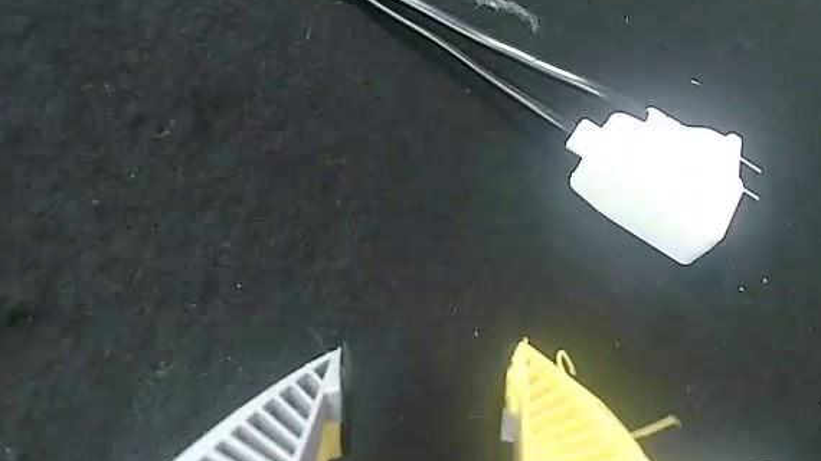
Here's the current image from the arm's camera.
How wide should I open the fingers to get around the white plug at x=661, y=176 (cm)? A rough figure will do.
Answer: 5
